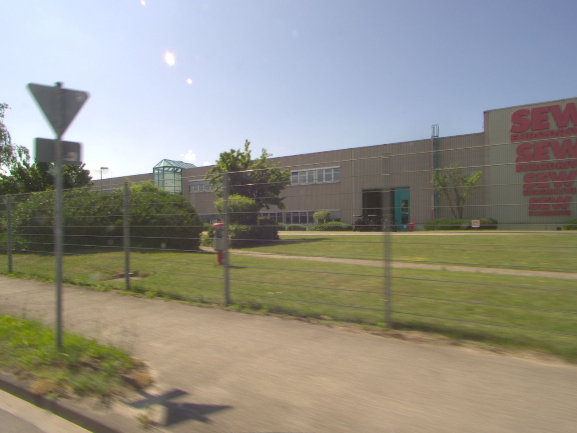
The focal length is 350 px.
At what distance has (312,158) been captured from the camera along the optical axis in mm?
48650

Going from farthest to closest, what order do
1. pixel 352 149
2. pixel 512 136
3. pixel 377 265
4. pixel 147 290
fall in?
pixel 352 149, pixel 512 136, pixel 377 265, pixel 147 290

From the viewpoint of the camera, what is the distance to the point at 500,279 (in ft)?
22.0

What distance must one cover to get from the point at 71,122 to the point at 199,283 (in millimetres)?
4637

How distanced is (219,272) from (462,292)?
529 cm

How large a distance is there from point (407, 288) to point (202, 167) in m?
55.5

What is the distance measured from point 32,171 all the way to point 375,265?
3864 cm

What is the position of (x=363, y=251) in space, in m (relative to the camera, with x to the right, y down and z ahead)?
(2.93, 1.31, 14.00)

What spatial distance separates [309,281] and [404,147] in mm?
39528

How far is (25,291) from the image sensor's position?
710 cm

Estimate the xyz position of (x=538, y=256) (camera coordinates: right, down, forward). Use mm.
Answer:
(7509, 1167, 10999)

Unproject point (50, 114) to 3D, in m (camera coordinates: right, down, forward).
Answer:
(-2.38, -0.98, 3.44)

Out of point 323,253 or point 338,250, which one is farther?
point 338,250

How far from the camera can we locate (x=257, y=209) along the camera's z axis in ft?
60.0

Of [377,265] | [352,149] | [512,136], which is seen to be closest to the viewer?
[377,265]

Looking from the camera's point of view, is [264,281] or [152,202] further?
[152,202]

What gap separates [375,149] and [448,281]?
4012 cm

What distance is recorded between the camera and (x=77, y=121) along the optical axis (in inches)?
135

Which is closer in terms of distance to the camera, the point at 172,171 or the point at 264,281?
the point at 264,281

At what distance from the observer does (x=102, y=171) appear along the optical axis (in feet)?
143

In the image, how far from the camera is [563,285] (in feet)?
20.7

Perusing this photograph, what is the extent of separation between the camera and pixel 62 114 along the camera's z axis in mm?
3455

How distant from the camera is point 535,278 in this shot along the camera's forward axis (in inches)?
286
